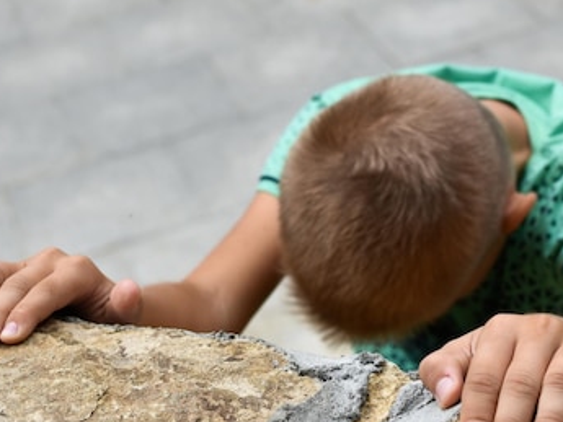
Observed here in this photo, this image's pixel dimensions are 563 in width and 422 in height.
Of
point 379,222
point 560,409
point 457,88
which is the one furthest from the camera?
point 457,88

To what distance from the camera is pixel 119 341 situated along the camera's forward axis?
998 millimetres

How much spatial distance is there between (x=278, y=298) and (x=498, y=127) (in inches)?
54.2

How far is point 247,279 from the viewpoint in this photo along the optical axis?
1.67 metres

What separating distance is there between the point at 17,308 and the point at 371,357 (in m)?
0.35

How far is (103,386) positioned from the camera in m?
0.93

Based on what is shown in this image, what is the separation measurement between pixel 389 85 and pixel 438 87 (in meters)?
0.07

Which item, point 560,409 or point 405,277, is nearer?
point 560,409

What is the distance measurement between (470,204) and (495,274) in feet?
1.09

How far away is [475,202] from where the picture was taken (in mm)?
1373

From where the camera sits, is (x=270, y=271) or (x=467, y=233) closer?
(x=467, y=233)

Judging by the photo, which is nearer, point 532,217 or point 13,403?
point 13,403

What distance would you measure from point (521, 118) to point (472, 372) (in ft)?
3.25

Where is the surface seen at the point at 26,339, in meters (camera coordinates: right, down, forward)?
(-0.24, 0.12, 1.01)

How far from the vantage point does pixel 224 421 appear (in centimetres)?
88

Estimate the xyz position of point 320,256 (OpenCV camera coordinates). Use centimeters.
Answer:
(5, 6, 136)

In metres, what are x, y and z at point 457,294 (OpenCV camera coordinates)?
(0.24, 0.11, 1.44)

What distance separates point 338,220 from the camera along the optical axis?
133 centimetres

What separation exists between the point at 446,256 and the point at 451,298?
10cm

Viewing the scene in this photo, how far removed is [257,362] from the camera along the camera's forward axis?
3.13 ft

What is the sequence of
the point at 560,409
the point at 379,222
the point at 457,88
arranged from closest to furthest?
the point at 560,409, the point at 379,222, the point at 457,88

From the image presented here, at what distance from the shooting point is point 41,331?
103cm

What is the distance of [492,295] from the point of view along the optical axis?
5.52ft
